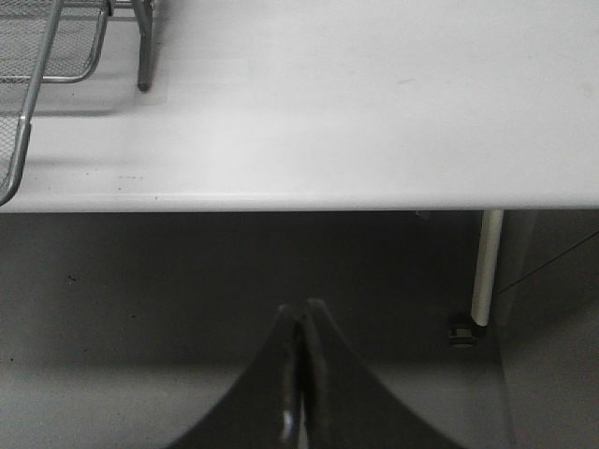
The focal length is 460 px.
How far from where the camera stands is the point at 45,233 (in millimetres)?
1180

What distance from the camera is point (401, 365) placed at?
104.9 centimetres

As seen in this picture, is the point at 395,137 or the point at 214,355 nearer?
the point at 395,137

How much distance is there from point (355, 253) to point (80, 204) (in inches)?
33.12

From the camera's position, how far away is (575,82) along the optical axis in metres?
0.436

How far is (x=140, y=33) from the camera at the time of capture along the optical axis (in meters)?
0.437

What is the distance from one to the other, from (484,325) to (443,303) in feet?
0.331

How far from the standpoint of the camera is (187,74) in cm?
43.7

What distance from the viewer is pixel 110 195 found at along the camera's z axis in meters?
0.386

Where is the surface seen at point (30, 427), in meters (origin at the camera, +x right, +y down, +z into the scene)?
(-0.570, 0.459, 0.994)

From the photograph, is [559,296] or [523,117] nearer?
[523,117]

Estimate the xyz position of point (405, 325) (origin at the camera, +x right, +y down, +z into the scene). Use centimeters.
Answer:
(25.6, 26.3, 108.4)

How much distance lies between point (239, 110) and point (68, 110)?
0.501 feet

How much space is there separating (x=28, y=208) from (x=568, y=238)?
0.673 metres

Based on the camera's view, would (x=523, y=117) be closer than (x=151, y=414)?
Yes

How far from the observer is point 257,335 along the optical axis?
1.077 m

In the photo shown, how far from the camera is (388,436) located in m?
0.060

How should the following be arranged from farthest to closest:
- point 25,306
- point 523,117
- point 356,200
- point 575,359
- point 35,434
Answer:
point 25,306 > point 35,434 > point 575,359 > point 523,117 > point 356,200

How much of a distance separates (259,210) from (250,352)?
74.7cm

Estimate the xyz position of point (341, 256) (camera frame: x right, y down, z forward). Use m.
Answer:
(0.112, 0.107, 1.149)

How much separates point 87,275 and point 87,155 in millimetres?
830

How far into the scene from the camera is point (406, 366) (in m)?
1.049

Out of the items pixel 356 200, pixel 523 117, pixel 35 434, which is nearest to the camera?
pixel 356 200
